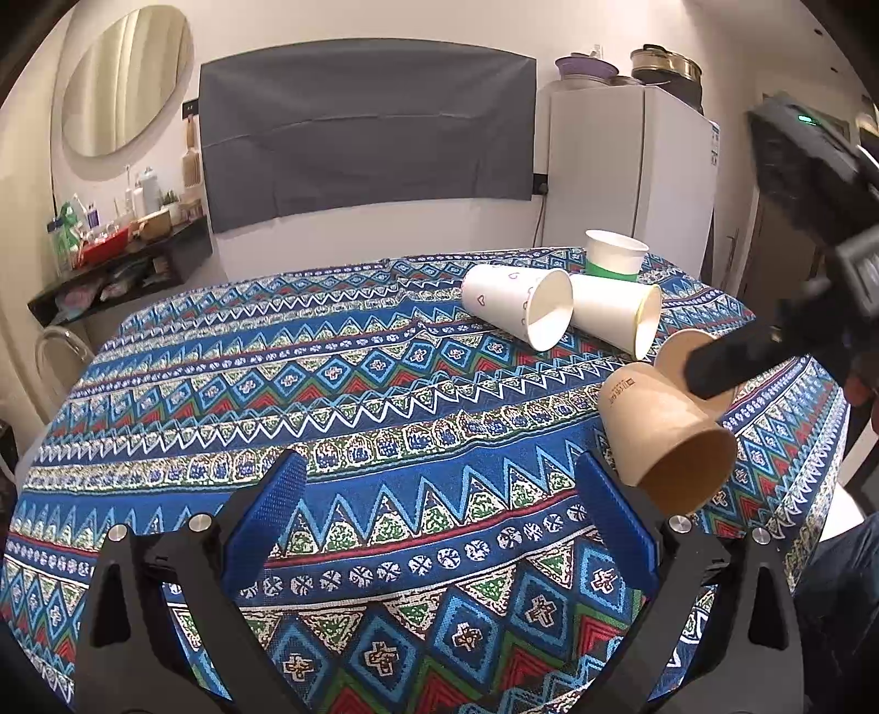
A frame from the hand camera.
If this photo were rotated a full 360 degrees, would the white cup at 529,303 end up to the right or left of the brown paper cup at 669,450? left
If a depth map placed the white cup at 529,303 at the distance where the brown paper cup at 669,450 really is, would the mapped distance for the white cup at 529,303 be too high or too low? too low
Switching sharp focus from the white cup at 529,303 to the brown paper cup at 669,450, should the focus distance move farther or nearer? nearer
